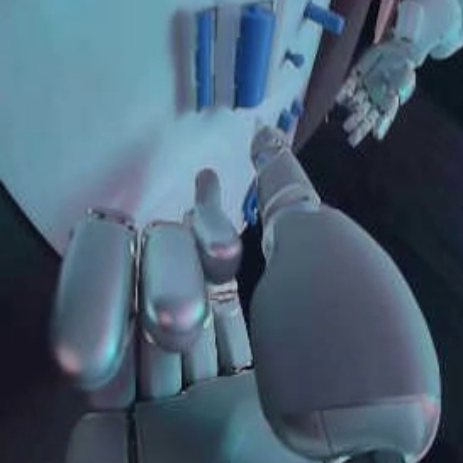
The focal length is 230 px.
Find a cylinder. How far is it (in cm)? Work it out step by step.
Location: (256, 53)
Opposite edges: (246, 107), (260, 4)
Span in the image = √((260 - 246)² + (107 - 4)²) = 104 px
True span ≈ 6.4 cm
Distance = focal length · true span / span in the image = 230 · 6.4 / 104 = 14.2 cm
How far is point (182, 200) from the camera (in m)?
0.201
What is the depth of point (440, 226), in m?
1.104
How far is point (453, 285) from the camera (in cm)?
95.8
